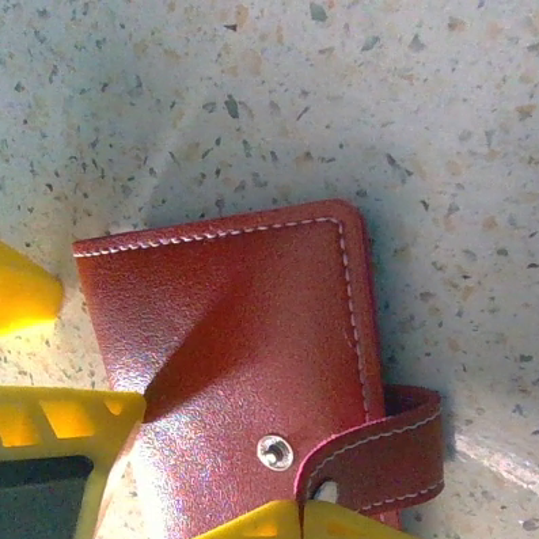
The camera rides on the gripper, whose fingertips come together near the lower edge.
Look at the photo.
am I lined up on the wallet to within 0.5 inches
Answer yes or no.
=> no
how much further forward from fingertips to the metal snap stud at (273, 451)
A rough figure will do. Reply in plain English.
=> Along where the gripper points, the separation between its tips and the metal snap stud at (273, 451) is 1 inch.
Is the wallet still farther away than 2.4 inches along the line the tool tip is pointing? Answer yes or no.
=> no
